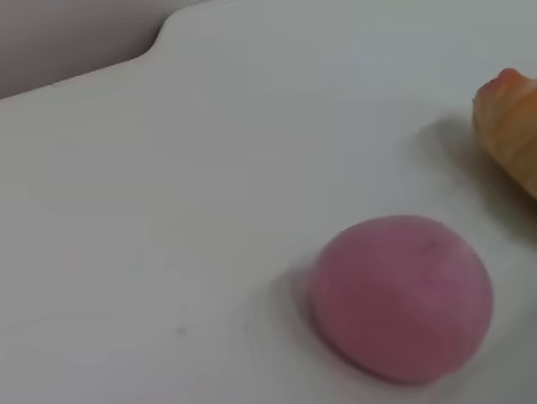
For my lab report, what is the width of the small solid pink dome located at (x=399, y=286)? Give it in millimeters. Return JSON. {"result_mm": 64}
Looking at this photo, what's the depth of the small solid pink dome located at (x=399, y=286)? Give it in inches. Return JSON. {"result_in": 13}
